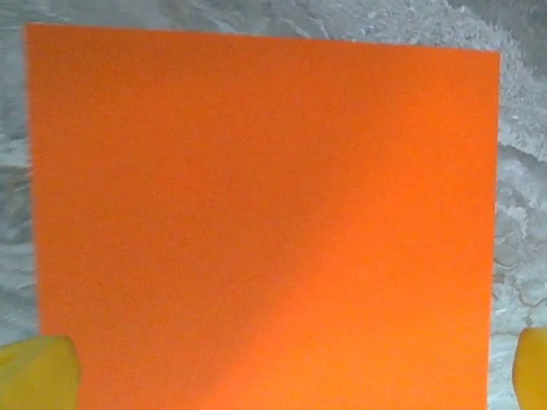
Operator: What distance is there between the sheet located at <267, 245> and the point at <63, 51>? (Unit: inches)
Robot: 3.9
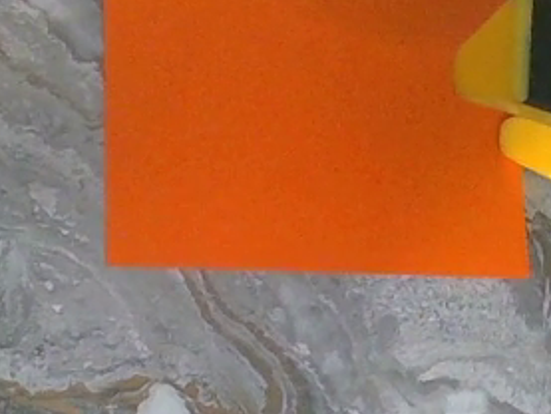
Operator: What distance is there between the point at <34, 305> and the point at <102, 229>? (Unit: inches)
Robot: 1.2
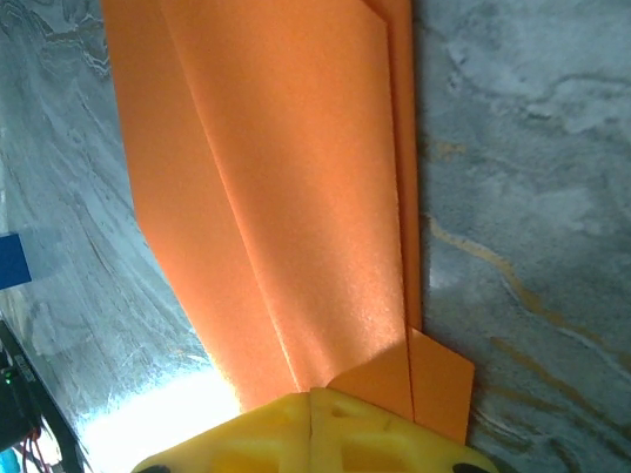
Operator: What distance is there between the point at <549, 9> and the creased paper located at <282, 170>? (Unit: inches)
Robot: 1.8
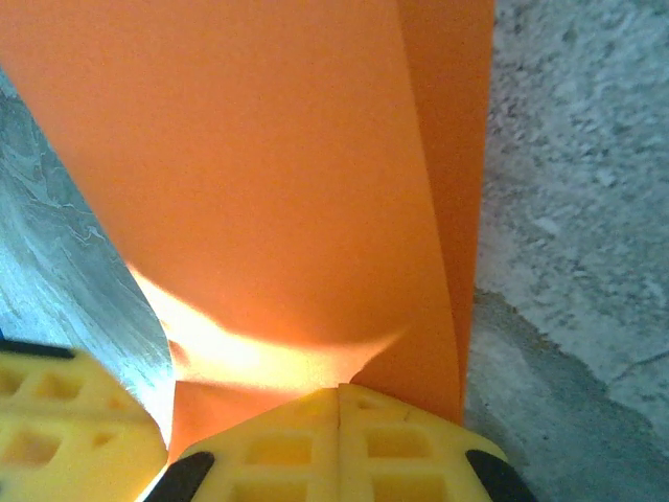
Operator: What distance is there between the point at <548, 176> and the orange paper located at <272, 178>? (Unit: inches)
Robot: 2.0
